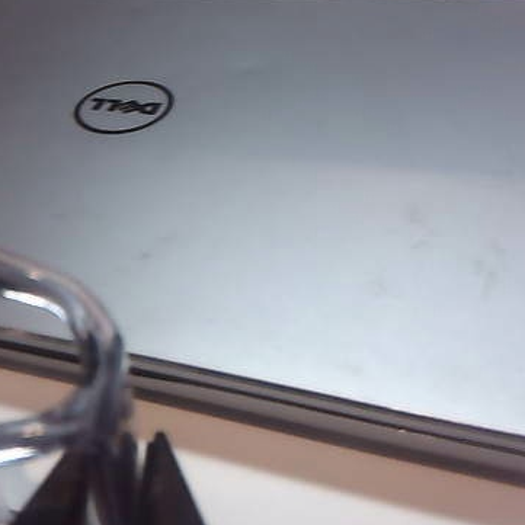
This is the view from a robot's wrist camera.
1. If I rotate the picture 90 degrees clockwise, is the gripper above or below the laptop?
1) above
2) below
1) above
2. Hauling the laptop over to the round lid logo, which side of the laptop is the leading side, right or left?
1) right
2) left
2) left
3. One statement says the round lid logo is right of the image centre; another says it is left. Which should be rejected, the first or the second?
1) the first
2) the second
1) the first
